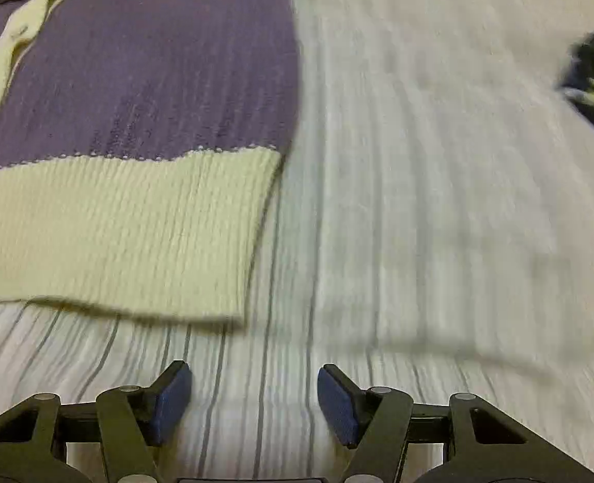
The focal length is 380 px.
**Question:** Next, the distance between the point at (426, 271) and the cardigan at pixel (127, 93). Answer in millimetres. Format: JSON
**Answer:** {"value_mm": 182}

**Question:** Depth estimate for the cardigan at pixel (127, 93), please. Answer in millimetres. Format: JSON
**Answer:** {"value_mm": 190}

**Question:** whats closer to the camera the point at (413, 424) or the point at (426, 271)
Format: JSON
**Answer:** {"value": "point at (413, 424)"}

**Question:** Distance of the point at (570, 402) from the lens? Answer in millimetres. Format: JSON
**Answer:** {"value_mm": 155}

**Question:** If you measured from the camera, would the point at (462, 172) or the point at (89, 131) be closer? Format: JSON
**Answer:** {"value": "point at (89, 131)"}

